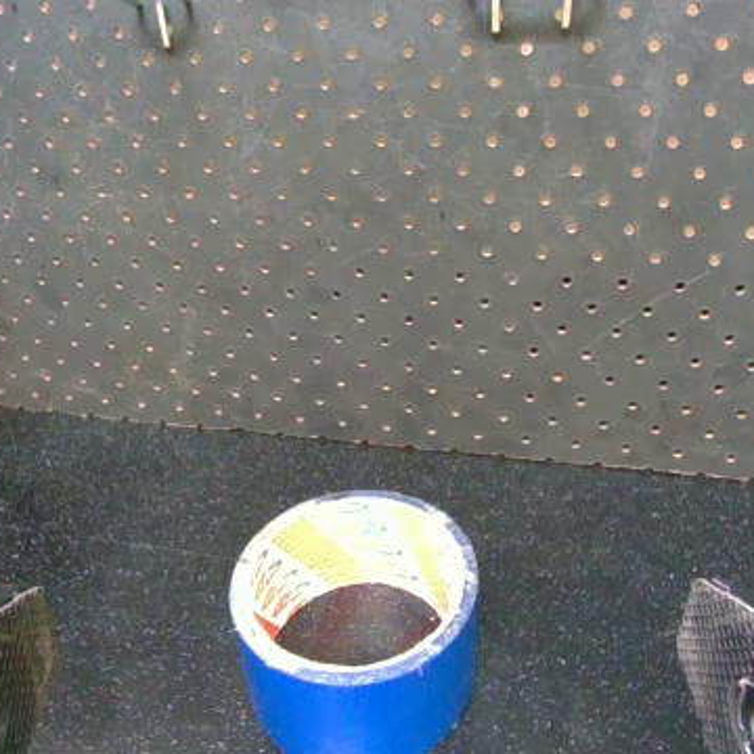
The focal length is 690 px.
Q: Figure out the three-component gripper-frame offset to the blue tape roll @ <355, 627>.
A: Left: 8 mm; down: 152 mm; forward: 131 mm.
